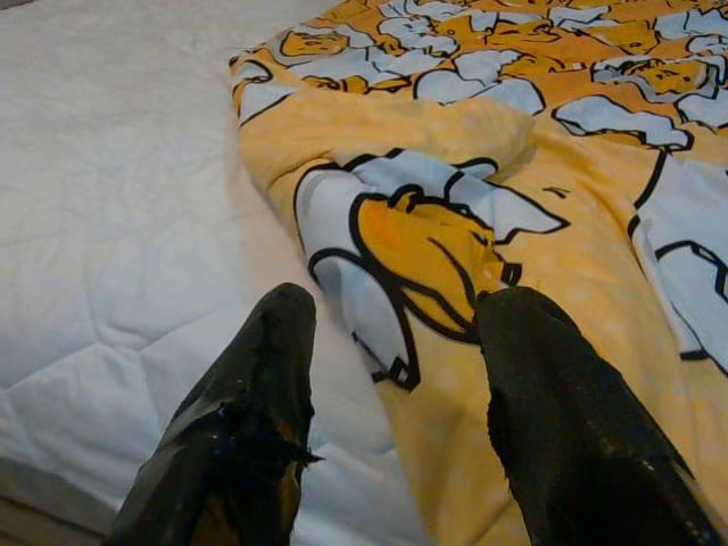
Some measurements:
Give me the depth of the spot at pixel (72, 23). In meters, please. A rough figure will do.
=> 0.83 m
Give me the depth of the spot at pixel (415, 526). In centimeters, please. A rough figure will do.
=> 26 cm
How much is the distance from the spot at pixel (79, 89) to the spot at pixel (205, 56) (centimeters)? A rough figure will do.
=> 19 cm
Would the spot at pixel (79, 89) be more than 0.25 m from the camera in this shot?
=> yes
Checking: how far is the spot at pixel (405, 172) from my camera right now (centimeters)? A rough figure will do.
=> 32 cm
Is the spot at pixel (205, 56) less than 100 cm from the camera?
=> yes
